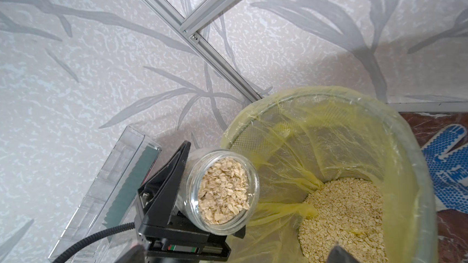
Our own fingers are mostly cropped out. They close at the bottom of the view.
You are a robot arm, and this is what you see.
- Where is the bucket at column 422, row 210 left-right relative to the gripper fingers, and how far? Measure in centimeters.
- Roughly 12.9 cm right for the bucket at column 422, row 210.
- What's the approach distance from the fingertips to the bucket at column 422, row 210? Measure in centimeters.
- The bucket at column 422, row 210: 3.5 cm.
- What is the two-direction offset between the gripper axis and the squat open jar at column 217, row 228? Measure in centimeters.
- Move 1.7 cm left and 5.4 cm down.
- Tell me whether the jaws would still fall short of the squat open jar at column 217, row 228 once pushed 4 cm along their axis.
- yes
